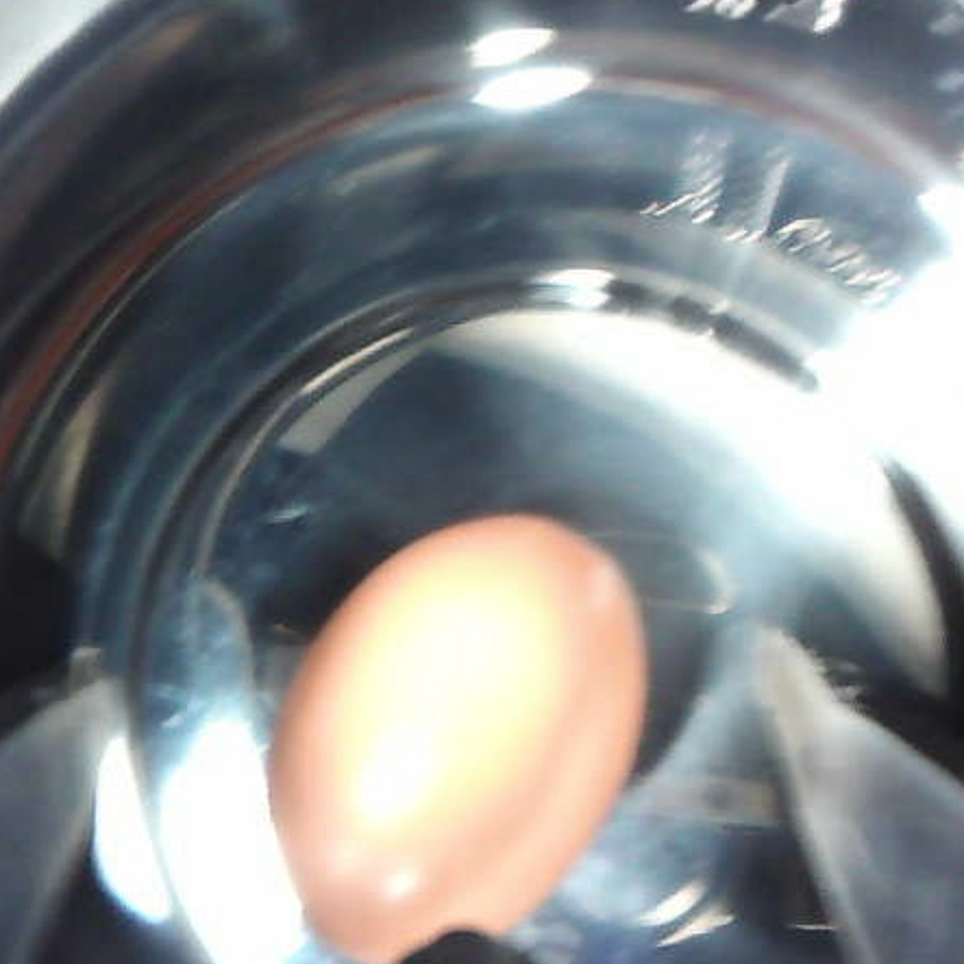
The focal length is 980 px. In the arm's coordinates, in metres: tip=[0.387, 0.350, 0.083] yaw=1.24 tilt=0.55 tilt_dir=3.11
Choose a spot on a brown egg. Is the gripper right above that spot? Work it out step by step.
Brown egg: at (462, 714)
Spot straight below the gripper: (447, 678)
Error right in the image ≈ 0.006 m
Error up in the image ≈ -0.003 m
Image right, in the arm's axes = (cos(yaw), sin(yaw)) = (cos(1.24), sin(1.24)) = (0.325, 0.946)
Image up, in the arm's axes = (-sin(yaw), cos(yaw)) = (-0.946, 0.325)
Move = error right * image right + error up * image up = 0.006 * (0.325, 0.946) + (-0.003) * (-0.946, 0.325) = (0.005, 0.005) m
Goal = tip + move = (0.387, 0.350) + (0.005, 0.005) = (0.392, 0.355) m
Length of the move = sqrt(0.005^2 + 0.005^2) = 0.007 m
Lined up (within 0.02 m)? 0.007 < 0.02, so yes
